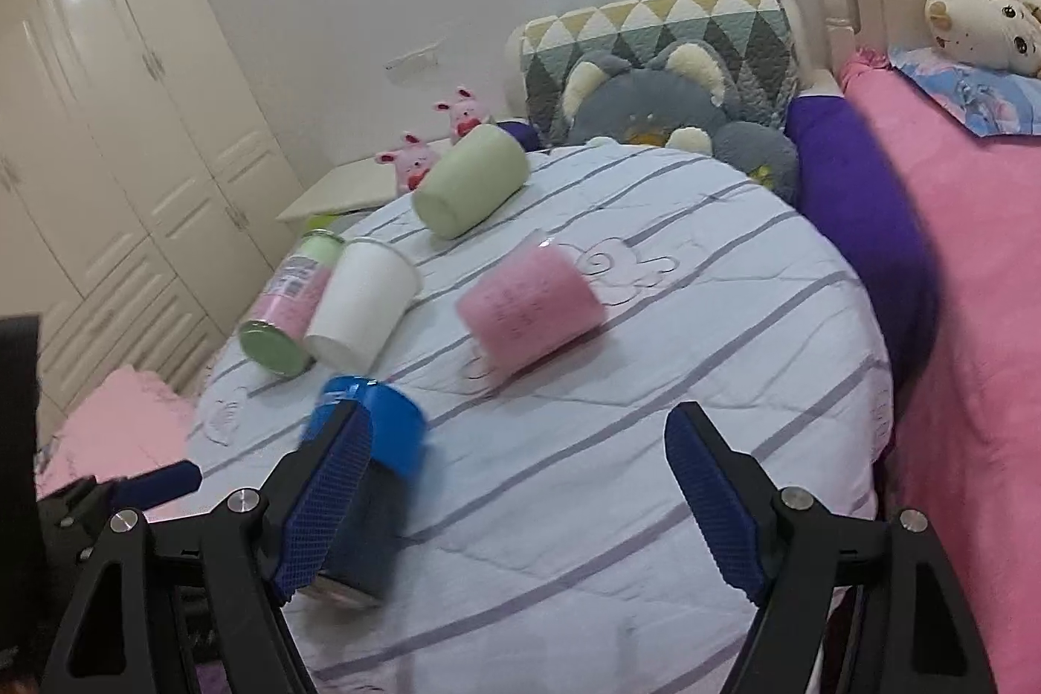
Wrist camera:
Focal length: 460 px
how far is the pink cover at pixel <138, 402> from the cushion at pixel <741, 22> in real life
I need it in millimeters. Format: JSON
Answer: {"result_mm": 1672}
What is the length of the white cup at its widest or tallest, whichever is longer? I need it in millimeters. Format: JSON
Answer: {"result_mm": 99}
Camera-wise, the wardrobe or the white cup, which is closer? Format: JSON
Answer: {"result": "white cup"}
